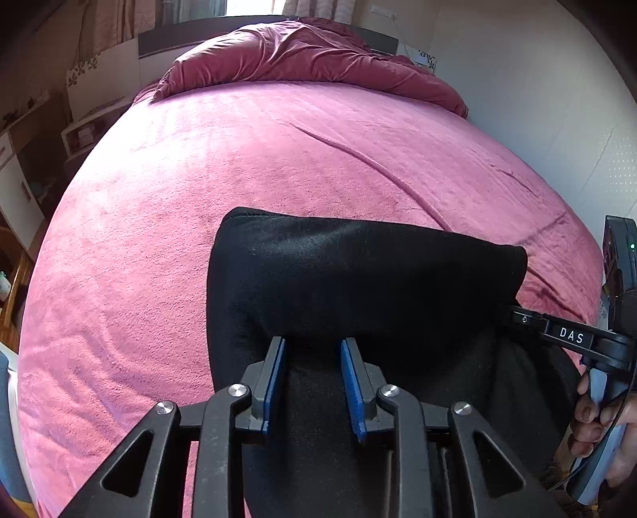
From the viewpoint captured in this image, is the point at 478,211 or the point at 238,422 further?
the point at 478,211

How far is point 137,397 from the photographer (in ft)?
0.39

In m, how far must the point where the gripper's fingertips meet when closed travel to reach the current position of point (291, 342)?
0.01

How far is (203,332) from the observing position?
15.7cm

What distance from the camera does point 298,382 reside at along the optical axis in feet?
0.38

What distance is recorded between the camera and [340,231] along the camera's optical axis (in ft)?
0.44

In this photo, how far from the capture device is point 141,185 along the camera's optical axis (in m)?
0.25

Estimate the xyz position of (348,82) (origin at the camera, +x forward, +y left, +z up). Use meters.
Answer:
(0.768, -0.139, 0.795)

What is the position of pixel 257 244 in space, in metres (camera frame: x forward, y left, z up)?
(0.137, 0.033, 0.018)

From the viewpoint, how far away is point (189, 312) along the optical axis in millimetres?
163

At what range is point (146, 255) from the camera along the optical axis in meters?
0.18

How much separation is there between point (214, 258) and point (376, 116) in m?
0.58

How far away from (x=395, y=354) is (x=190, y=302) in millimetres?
146

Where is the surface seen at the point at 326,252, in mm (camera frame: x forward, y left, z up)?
(127, -6, 13)

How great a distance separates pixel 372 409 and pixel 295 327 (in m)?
0.06

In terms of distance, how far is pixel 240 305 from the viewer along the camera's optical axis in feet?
0.41

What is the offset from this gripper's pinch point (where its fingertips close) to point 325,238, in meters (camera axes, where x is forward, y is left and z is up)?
(0.003, -0.006, 0.056)

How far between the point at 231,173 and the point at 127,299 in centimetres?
19.0

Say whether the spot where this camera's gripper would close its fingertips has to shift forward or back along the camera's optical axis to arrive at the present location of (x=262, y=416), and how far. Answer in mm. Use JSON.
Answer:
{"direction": "back", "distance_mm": 63}

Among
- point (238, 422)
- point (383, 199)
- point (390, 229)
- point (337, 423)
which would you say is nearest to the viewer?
point (238, 422)

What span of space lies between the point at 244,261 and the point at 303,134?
0.33 meters

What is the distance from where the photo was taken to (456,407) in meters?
0.06

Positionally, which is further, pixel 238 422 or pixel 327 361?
pixel 327 361

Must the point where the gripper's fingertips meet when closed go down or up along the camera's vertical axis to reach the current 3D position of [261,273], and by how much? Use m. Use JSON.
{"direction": "up", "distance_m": 0.037}

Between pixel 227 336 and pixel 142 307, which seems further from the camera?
pixel 142 307

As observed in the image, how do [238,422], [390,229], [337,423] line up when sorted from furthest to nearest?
1. [390,229]
2. [337,423]
3. [238,422]

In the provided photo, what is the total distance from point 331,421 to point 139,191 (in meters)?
0.32
